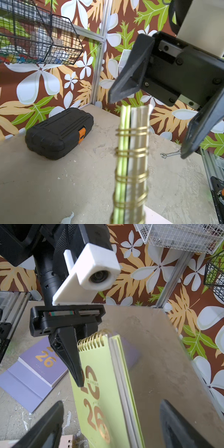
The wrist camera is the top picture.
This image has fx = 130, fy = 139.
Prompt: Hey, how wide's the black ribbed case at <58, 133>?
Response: 5 inches

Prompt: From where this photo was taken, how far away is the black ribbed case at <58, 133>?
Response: 16 inches

